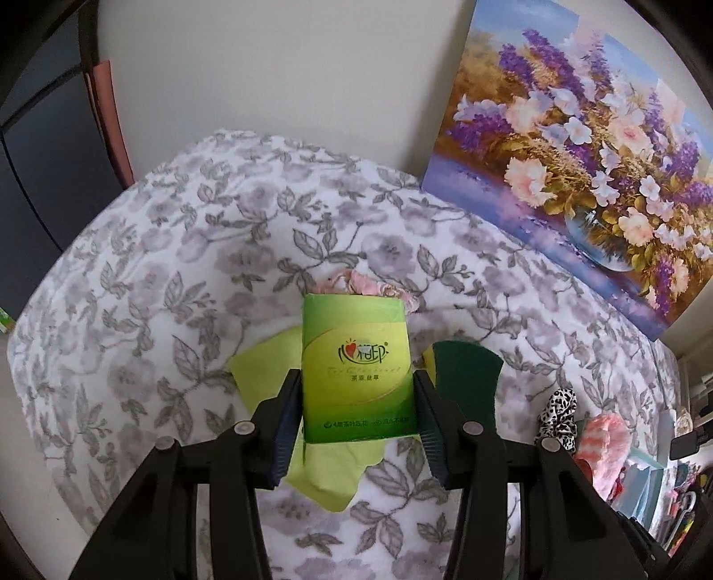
The width across the green tissue pack @ (x=357, y=383) works out to 4.5 centimetres.
As for the lime cloth @ (x=328, y=472) and the green tissue pack @ (x=357, y=383), the farther away is the lime cloth.
